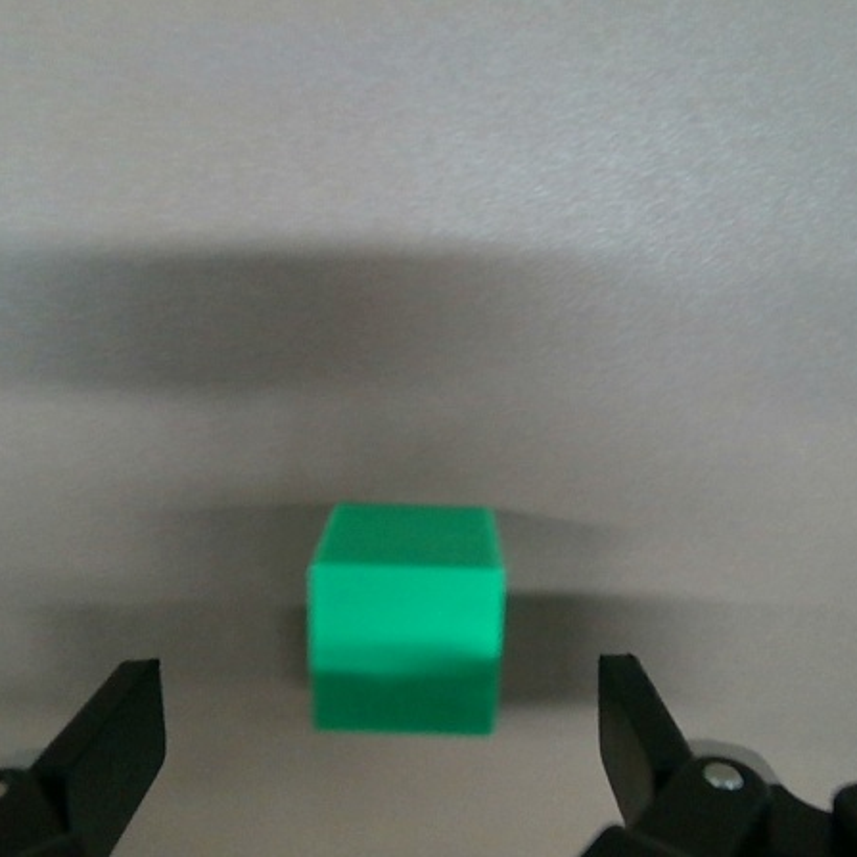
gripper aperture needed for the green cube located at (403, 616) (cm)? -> ~3.5 cm
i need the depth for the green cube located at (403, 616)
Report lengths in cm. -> ~13.0 cm
